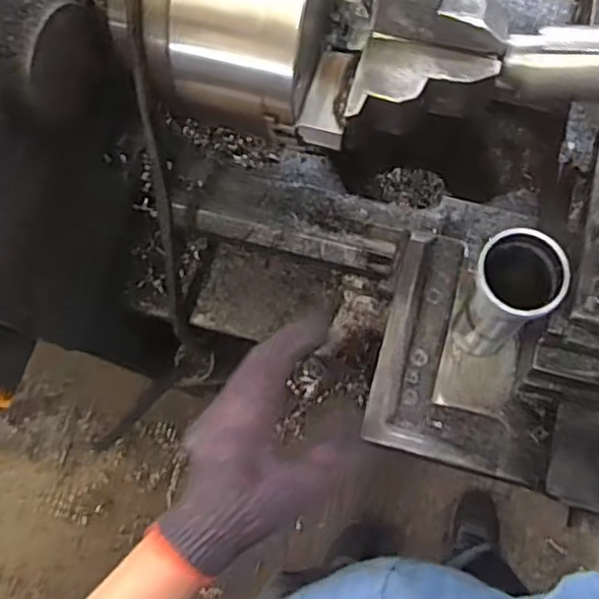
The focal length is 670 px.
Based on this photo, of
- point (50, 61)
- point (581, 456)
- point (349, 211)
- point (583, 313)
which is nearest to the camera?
point (583, 313)

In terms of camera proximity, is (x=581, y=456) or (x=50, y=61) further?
(x=581, y=456)

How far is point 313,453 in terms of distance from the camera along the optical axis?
1.514ft

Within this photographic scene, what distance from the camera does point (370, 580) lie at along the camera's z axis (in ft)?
1.425

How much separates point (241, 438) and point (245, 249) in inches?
12.88

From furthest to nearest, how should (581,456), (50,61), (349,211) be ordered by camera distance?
(349,211) → (581,456) → (50,61)

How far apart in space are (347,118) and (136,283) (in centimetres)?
33.6

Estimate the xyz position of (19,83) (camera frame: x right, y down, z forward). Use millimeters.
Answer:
(-189, -148, 468)

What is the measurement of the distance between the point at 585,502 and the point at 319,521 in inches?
36.88

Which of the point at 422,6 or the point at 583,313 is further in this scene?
the point at 422,6

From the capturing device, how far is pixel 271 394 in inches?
17.77

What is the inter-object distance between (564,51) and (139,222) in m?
0.449

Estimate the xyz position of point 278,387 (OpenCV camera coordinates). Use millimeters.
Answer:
(-12, 56, 454)

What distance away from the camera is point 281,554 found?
1.394m

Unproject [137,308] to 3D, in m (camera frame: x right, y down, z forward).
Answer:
(-0.172, 0.007, 0.749)

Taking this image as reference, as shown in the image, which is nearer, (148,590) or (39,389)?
(148,590)

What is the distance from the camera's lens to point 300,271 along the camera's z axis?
0.727 meters

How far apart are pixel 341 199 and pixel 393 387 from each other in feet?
0.650

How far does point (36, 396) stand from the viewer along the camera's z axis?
4.945 feet

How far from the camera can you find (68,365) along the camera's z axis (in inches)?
59.44

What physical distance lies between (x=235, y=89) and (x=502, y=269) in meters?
0.242

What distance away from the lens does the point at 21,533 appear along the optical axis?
145.2 centimetres

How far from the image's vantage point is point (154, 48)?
0.499 m
